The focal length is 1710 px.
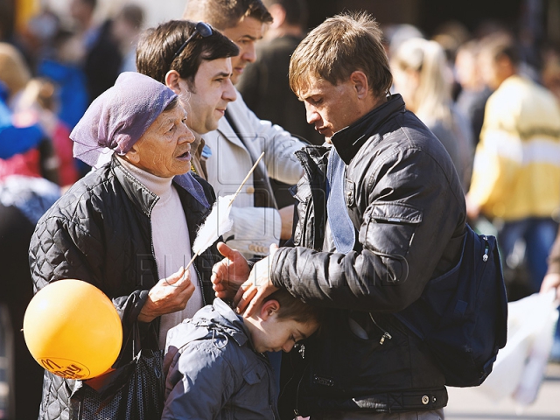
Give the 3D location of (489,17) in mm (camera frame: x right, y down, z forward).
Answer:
(3929, -3618, 32083)

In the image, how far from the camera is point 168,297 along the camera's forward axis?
5471 millimetres

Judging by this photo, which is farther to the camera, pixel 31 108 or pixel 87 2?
pixel 87 2

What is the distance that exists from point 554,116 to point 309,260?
992 cm

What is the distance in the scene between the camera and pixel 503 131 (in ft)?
47.7

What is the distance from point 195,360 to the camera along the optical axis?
5382 millimetres

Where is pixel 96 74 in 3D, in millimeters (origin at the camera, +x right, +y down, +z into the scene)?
(-1931, -1424, 18006)

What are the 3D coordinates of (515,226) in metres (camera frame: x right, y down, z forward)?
(2.08, 0.14, 15.07)

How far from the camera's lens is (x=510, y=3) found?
105ft

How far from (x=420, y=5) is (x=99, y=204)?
25590 mm

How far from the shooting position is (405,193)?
5104mm

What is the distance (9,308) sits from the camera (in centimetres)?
981

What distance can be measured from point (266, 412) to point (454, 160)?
21.3 ft

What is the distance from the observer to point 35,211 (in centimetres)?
975

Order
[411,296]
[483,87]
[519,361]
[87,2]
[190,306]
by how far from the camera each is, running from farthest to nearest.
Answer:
[87,2] → [483,87] → [519,361] → [190,306] → [411,296]

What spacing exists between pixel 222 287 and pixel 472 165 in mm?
10228

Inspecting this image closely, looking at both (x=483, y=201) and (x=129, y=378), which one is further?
(x=483, y=201)

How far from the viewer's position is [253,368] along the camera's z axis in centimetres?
557

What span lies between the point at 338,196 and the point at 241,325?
0.54 metres

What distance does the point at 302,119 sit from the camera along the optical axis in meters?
10.6

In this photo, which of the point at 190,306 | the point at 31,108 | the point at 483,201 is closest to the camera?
the point at 190,306

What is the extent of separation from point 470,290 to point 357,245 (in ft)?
1.27

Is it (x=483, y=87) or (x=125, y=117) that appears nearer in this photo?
(x=125, y=117)
